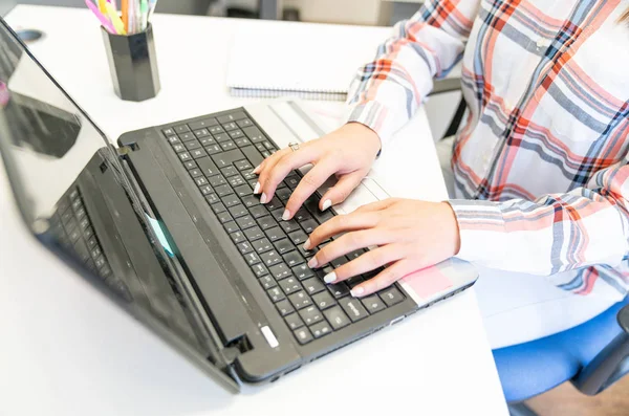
The black pencil cup at (132, 64) measures 9.2 cm across.
For the laptop keyboard at (266, 227) versus the spiral notebook at (300, 59), closer to the camera is the laptop keyboard.
